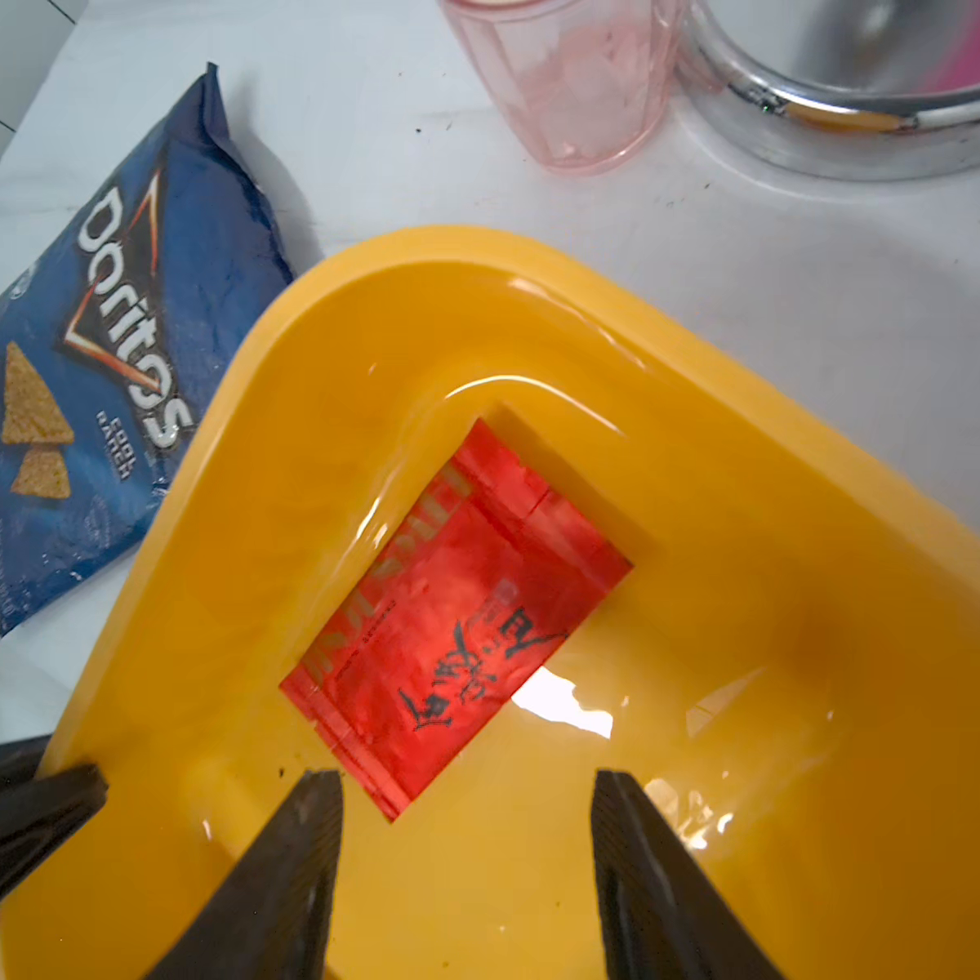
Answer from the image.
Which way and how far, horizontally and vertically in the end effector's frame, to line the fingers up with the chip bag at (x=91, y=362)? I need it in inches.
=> To line the gripper up with the chip bag at (x=91, y=362) in its own frame, it should move 7.1 in left and 0.9 in up.
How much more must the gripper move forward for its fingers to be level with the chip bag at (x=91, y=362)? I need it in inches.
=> About 7.6 in along the axis.
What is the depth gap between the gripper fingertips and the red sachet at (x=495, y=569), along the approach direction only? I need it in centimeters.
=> 6.0 cm from the fingertips.
